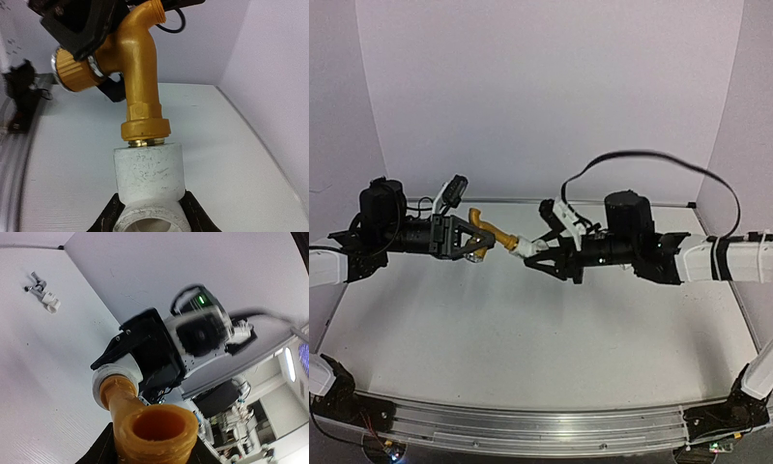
depth at the small silver faucet at (42,283): 15.9 inches
farther of pixel (79,410) and pixel (103,275): Pixel (103,275)
pixel (128,250) z distance from camera: 25.2 inches
